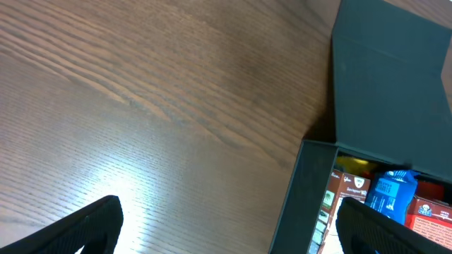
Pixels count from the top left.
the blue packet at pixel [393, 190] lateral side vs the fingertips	right
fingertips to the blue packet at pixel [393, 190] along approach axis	0.14 m
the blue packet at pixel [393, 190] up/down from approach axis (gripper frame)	0.11 m down
